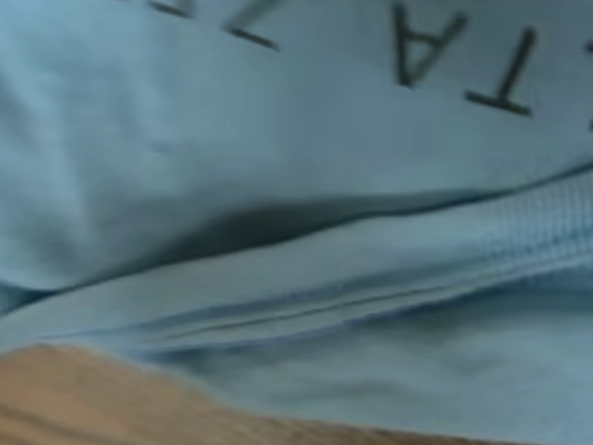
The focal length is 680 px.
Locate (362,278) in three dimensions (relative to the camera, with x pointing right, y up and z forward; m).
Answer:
(0.013, -0.012, 0.144)

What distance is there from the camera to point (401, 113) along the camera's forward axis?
131 millimetres

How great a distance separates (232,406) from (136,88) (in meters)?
0.079

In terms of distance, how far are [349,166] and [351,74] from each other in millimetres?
18

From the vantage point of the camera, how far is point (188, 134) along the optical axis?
0.142 metres

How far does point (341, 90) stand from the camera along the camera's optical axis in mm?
131

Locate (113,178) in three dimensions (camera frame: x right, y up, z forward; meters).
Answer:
(-0.041, 0.010, 0.148)

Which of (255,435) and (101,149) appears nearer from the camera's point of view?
(101,149)

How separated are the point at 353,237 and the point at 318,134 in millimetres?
22

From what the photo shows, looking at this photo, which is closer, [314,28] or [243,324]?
[314,28]

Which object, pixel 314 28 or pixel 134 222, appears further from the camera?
pixel 134 222

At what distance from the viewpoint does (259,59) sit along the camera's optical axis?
0.132m

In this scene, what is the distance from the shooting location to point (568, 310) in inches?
5.53

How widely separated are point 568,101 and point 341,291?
0.055 m

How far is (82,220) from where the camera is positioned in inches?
5.97

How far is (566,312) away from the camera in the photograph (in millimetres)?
140

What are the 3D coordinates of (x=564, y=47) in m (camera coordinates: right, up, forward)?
(0.044, 0.029, 0.122)

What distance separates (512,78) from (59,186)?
0.314 feet

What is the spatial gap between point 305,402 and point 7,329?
0.077 meters

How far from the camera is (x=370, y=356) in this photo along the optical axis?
5.99 inches

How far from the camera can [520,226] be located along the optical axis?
134 mm
